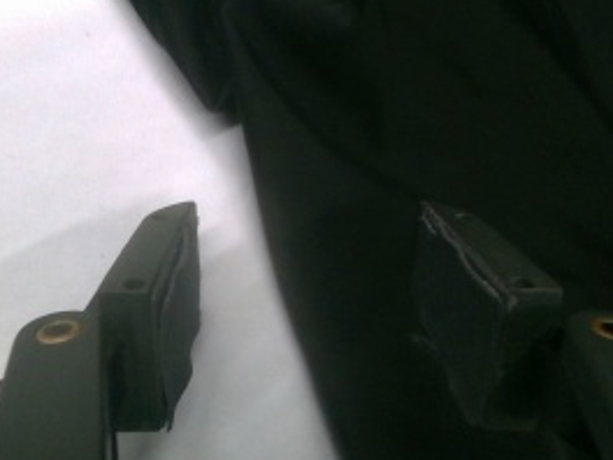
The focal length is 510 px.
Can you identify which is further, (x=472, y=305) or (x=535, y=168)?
(x=535, y=168)

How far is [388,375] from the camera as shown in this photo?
10.2cm

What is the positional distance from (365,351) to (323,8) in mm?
85

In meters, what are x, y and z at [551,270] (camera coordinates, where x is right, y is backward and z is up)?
(0.063, -0.137, -0.010)

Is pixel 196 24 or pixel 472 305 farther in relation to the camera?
pixel 196 24

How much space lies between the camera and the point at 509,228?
0.137m

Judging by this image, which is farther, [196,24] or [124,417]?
[196,24]

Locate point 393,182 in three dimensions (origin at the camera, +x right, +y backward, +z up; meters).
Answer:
(0.020, -0.122, 0.011)

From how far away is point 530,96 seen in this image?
0.153 m

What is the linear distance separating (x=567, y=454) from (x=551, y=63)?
0.424 ft

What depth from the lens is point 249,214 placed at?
0.107m

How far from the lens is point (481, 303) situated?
0.077 meters

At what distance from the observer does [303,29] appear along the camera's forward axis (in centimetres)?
12.6

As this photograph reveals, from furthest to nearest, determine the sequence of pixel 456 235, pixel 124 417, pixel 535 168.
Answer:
pixel 535 168, pixel 456 235, pixel 124 417

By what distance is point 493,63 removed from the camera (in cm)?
15.1

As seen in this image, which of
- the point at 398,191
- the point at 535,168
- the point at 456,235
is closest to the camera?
the point at 456,235

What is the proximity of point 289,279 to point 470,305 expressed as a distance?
37mm

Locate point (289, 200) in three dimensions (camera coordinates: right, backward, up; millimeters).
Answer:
(-4, -111, 6)

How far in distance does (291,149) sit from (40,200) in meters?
0.058

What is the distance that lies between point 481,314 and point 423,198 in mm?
53

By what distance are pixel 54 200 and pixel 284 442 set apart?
0.072 m

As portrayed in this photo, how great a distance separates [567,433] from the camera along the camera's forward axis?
67 millimetres

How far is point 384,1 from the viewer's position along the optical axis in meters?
0.141
